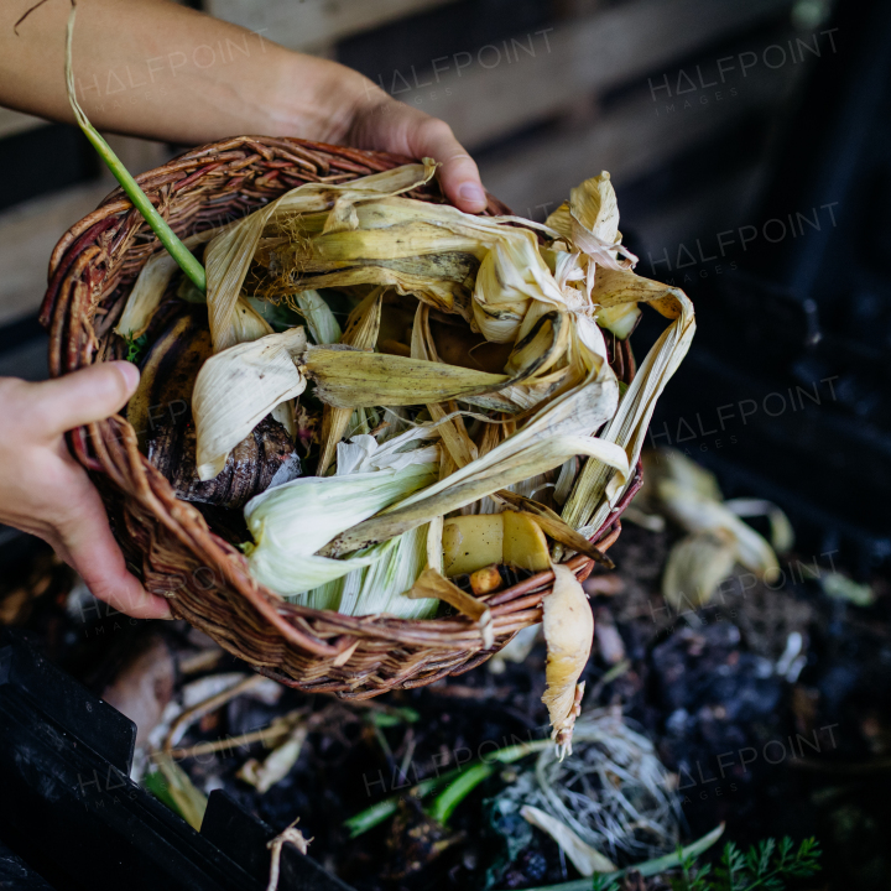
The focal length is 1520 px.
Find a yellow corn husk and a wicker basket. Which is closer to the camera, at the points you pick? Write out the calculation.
Yellow corn husk: pixel (509, 462), depth: about 73.2 cm
Wicker basket: pixel (175, 522), depth: about 65.2 cm
Comparison: 65.2 < 73.2
Closer: wicker basket
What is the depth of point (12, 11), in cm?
79.5
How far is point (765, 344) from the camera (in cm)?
117.8
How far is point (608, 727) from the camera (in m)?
0.975
